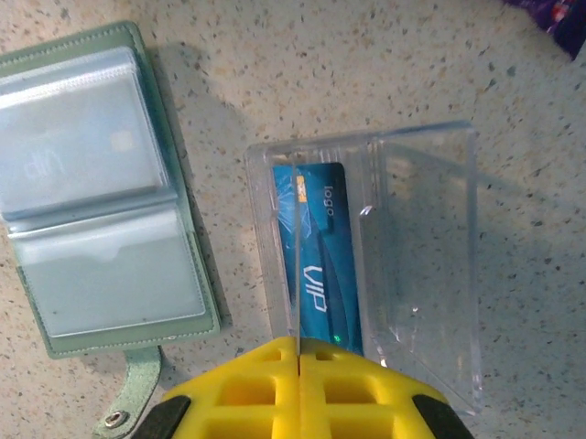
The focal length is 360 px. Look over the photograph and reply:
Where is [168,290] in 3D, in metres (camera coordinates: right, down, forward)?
(-0.066, 0.035, 0.188)

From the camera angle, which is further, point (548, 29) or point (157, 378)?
point (157, 378)

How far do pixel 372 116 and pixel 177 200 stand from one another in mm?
103

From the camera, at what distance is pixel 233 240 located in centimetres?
18.6

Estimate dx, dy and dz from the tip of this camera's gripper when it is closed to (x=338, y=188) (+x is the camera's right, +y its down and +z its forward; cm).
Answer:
(1.5, -4.8, 4.2)

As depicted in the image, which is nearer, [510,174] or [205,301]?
[510,174]

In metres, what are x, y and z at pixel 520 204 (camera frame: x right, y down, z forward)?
(0.108, -0.009, 0.170)

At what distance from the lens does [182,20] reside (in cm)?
16.4

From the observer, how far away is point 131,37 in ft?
0.535

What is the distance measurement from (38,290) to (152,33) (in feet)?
0.486

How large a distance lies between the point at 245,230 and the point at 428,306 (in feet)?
0.335

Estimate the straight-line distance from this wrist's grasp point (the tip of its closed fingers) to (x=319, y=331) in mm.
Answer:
66

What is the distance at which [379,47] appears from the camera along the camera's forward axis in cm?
16.0

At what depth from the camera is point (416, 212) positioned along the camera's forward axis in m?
0.175

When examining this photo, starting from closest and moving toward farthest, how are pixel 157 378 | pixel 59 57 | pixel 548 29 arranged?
pixel 548 29
pixel 59 57
pixel 157 378

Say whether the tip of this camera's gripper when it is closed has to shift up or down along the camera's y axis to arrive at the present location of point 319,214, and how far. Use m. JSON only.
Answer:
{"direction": "up", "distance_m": 0.038}

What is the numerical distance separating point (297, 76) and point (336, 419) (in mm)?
147

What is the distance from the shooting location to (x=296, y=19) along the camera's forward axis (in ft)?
0.525

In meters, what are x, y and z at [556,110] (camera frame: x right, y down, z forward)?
(0.118, -0.051, 0.160)

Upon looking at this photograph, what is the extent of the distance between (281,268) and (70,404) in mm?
162

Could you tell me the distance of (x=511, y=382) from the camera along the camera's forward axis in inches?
7.52

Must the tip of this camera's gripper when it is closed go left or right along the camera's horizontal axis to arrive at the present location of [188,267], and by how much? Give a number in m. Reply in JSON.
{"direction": "left", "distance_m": 0.056}

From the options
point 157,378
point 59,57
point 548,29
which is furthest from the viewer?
point 157,378

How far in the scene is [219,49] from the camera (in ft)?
0.543

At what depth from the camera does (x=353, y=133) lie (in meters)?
0.169

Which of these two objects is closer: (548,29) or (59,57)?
(548,29)

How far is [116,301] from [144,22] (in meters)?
0.141
